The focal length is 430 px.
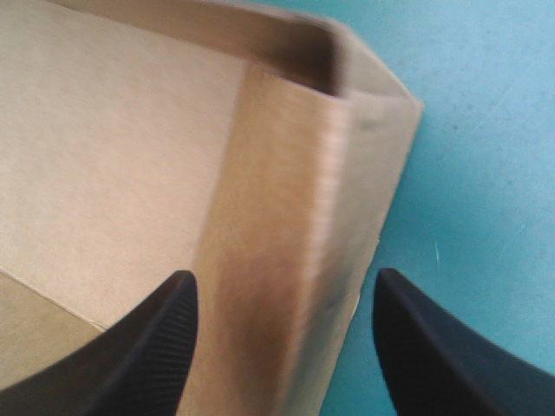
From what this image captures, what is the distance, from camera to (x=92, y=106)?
0.249m

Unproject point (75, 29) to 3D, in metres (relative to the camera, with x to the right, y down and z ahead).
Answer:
(-0.115, -0.091, 0.248)

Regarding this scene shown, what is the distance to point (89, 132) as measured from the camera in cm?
25.2

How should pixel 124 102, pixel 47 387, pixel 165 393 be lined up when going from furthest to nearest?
1. pixel 124 102
2. pixel 165 393
3. pixel 47 387

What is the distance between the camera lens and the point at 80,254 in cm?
26.3

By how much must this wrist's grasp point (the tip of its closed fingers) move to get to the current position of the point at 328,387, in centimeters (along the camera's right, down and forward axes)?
(2.4, 6.8, 9.4)

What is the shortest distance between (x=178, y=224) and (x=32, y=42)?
0.144m

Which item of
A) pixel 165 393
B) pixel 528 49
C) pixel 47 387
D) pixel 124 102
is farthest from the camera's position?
pixel 124 102

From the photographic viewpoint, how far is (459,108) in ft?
0.606

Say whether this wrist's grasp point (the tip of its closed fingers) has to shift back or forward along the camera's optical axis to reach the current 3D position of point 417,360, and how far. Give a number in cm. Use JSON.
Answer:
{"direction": "back", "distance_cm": 3.4}

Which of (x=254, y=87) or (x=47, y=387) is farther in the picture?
(x=254, y=87)

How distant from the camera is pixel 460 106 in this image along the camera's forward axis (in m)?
0.184

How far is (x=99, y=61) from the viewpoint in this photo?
24.5 centimetres

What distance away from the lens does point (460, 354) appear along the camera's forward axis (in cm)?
7.7

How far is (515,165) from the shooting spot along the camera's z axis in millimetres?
180

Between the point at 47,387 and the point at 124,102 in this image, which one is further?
the point at 124,102

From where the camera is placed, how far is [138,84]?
23.7 centimetres

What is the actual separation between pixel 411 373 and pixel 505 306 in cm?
11.7

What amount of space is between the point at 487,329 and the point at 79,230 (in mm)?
227

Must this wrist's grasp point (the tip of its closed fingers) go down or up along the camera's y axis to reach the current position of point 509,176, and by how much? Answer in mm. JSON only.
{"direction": "up", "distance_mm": 37}

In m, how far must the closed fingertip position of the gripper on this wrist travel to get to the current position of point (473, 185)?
0.110

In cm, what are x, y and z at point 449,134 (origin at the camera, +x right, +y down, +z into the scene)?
(7.5, -2.3, 18.7)

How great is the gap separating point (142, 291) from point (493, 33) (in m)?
0.220

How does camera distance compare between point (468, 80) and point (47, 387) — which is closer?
point (47, 387)

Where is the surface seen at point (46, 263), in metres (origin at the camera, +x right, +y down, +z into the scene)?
(-0.146, 0.048, 0.273)

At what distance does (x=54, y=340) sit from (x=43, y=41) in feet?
0.595
